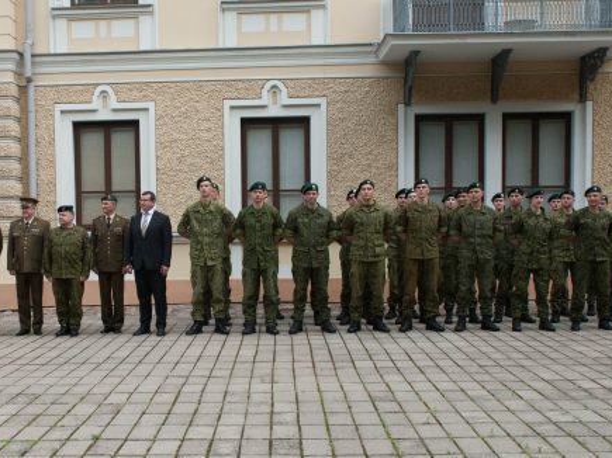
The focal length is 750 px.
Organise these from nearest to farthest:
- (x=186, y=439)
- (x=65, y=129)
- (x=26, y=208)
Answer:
(x=186, y=439), (x=26, y=208), (x=65, y=129)

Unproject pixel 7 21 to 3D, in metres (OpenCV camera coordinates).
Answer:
(-4.35, -3.04, 10.52)

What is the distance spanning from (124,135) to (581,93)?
676 centimetres

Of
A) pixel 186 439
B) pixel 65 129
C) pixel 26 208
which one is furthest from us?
pixel 65 129

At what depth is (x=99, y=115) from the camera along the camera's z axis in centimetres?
1112

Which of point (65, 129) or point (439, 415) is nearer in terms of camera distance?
point (439, 415)

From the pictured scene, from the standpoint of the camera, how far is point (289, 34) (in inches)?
444

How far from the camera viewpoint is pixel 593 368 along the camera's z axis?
685 centimetres

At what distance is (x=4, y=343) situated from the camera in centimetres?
812

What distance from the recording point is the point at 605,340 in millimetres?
8432

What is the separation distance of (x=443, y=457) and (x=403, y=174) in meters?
7.44

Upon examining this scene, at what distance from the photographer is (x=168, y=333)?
8.82m

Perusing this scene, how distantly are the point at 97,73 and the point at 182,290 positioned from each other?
139 inches

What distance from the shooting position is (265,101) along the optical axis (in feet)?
36.9

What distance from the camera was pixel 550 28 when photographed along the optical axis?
34.9 feet

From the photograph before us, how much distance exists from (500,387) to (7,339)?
18.1ft

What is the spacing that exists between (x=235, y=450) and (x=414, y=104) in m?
7.97

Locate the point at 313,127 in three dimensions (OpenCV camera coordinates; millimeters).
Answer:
(83, -1530, 11367)

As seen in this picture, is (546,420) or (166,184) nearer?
(546,420)

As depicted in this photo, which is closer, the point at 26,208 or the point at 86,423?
the point at 86,423

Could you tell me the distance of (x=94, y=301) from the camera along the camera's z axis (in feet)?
36.9

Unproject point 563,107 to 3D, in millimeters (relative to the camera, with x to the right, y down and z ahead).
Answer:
(3723, -1785, 11596)

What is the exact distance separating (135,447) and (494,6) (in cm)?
836
